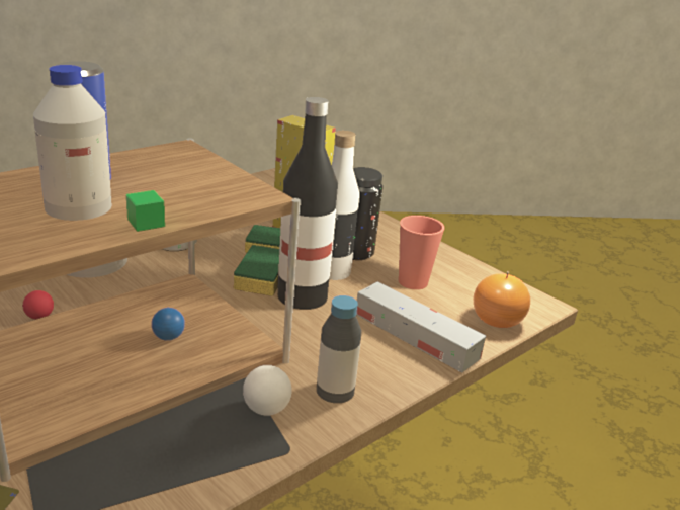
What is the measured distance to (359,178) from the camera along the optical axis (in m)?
1.11

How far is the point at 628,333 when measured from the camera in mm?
2609

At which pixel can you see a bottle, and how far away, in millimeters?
[72,149], 678 millimeters

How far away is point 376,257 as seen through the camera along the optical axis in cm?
119.3

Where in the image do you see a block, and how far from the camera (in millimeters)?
(146, 210), 697 millimeters

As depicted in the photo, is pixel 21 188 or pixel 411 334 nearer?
pixel 21 188

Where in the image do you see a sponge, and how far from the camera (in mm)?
(258, 271), 1052 mm

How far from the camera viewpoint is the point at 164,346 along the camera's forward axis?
89.0 cm

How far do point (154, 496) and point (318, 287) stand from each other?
40.6 centimetres

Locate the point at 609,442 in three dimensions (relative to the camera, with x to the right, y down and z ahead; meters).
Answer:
(0.777, 0.542, 2.072)

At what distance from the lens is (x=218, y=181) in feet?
2.74

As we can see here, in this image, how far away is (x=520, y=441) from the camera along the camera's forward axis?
2.04 m

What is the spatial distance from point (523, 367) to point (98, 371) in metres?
1.78

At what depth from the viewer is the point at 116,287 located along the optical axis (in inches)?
40.69

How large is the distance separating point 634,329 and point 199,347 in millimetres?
2156

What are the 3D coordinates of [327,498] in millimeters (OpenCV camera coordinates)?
(-33, 616, 1779)

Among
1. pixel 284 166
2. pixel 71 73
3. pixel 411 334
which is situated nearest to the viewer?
pixel 71 73

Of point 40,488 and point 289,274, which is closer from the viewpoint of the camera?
point 40,488

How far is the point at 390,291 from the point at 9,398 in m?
0.52

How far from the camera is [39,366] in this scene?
831 millimetres
